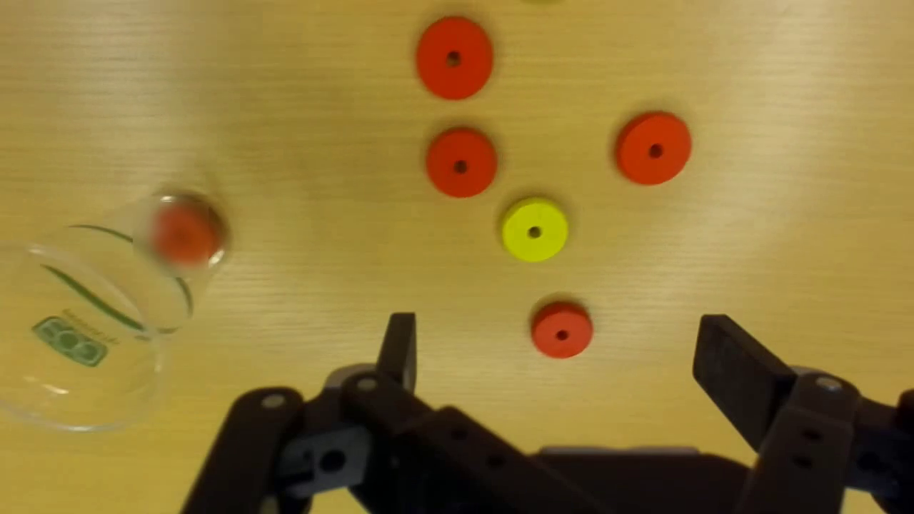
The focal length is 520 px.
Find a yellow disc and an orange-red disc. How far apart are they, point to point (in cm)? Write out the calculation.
Yellow disc: pixel (525, 243), depth ≈ 29.4 cm
Orange-red disc: pixel (187, 232), depth ≈ 28.5 cm
Gap across the image ≈ 18.5 cm
Depth gap = 29.4 - 28.5 = 0.9 cm
Straight-line distance = √(gap across the image² + depth gap²) = √(18.5² + 0.9²) = 18.5 cm
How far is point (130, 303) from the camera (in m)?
0.224
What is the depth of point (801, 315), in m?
0.320
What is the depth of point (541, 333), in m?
0.321
